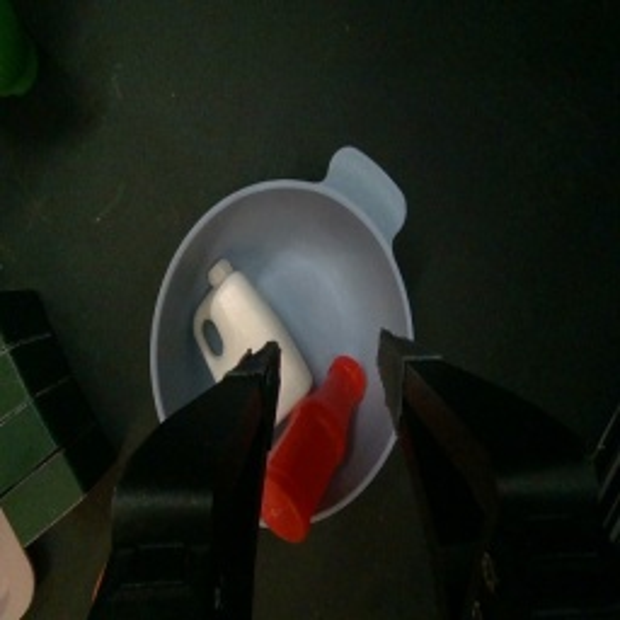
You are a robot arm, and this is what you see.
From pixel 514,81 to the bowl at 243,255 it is 164 mm.
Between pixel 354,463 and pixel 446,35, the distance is 175 mm.
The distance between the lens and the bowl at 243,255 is 192 mm.
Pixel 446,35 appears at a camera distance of 203 mm.
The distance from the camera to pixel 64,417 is 185 mm.
